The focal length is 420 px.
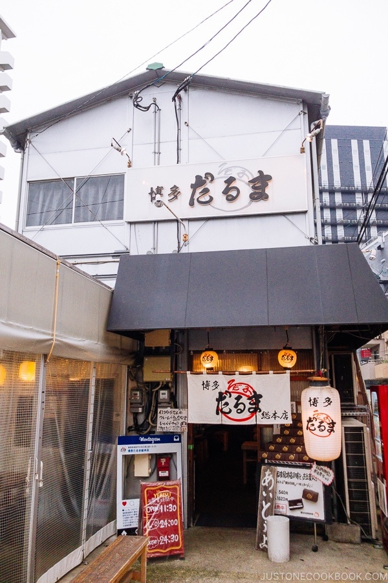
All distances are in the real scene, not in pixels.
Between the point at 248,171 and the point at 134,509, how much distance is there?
7692 millimetres

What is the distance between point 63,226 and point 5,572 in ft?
25.7

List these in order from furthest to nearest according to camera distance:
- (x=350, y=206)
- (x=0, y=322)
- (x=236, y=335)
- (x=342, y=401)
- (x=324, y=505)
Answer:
(x=350, y=206) → (x=342, y=401) → (x=236, y=335) → (x=324, y=505) → (x=0, y=322)

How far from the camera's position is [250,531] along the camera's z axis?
8695mm

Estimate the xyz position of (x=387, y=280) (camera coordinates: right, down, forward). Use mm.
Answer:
(19040, -1116, 41094)

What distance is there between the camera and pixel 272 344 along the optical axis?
30.7 feet

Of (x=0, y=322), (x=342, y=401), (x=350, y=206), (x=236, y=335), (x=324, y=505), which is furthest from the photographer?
(x=350, y=206)

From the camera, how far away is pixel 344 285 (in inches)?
300

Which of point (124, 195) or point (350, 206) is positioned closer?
point (124, 195)

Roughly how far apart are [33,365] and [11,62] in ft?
19.2

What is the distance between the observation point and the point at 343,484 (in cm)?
865

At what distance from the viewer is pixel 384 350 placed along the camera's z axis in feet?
109

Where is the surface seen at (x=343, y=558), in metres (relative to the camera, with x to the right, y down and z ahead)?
(2.65, 4.74, 7.41)

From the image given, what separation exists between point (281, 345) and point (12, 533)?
20.1ft

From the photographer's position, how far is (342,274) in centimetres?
776

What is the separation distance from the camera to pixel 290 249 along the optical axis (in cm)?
823

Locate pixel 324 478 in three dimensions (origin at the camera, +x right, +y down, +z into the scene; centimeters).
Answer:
(254, 363, 811)

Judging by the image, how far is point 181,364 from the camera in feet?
31.4

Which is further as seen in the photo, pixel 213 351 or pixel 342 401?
pixel 342 401

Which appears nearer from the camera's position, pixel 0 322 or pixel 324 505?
pixel 0 322

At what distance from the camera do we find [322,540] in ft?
26.9

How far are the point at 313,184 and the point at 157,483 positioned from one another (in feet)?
27.5

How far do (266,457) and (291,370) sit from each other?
1.93 meters
